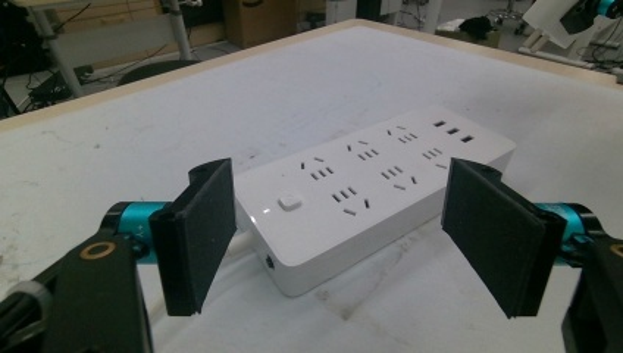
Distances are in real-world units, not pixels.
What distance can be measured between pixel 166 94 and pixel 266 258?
0.29m

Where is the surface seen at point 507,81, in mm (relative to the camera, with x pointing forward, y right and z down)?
(430, 266, -129)

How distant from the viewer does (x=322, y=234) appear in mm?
182

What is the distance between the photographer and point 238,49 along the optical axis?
107.45 inches

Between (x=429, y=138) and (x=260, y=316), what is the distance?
0.607 feet

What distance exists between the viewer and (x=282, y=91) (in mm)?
394

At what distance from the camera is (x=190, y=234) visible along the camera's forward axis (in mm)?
74

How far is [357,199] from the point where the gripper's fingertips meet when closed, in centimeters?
9.3

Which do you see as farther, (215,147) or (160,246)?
(215,147)

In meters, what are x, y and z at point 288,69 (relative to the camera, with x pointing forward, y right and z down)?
(0.452, -0.033, -0.151)

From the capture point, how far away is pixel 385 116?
1.144 feet

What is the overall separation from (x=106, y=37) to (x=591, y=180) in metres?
1.95

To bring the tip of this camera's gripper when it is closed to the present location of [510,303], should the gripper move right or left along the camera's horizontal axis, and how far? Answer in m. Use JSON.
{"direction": "right", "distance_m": 0.038}

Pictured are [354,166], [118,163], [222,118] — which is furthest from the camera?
[222,118]

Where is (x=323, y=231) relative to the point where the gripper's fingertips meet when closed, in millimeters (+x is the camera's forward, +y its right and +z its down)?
(69, -3, 24)

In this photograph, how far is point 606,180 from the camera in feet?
0.88

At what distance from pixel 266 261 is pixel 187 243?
0.389ft

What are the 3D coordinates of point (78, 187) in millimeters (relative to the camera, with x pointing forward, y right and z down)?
(254, -187, 9)

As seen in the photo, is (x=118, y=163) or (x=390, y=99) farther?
(x=390, y=99)

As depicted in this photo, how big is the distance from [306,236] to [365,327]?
2.26 inches

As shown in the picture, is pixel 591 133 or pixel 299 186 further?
pixel 591 133

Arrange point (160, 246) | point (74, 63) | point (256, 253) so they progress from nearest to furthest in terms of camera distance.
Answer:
point (160, 246) → point (256, 253) → point (74, 63)

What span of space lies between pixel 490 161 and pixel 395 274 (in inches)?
4.59

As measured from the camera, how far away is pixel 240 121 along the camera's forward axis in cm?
33.8

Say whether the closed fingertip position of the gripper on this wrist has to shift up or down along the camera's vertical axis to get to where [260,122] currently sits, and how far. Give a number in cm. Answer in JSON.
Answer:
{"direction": "up", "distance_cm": 6.4}

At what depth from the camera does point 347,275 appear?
19.4 centimetres

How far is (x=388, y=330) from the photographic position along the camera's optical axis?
0.17m
